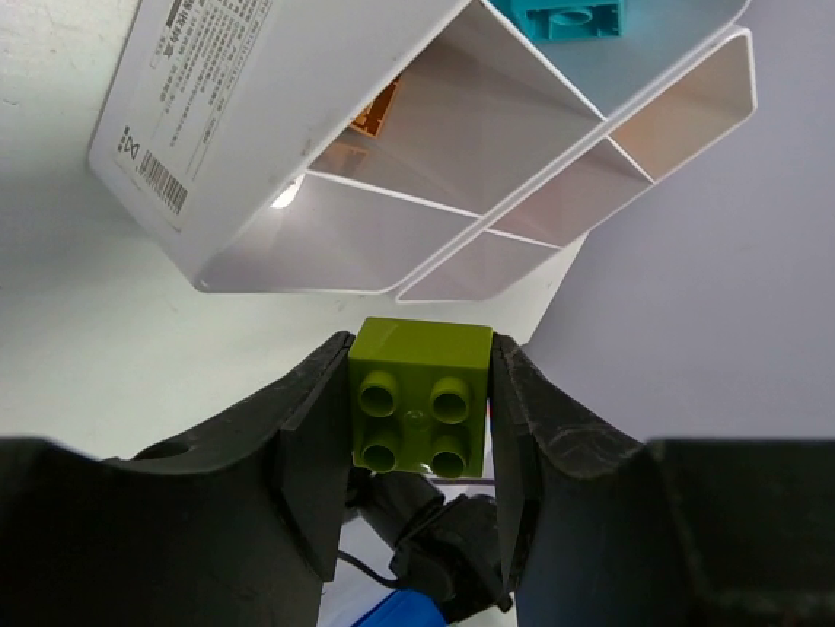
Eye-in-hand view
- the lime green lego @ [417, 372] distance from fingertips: 0.025 m.
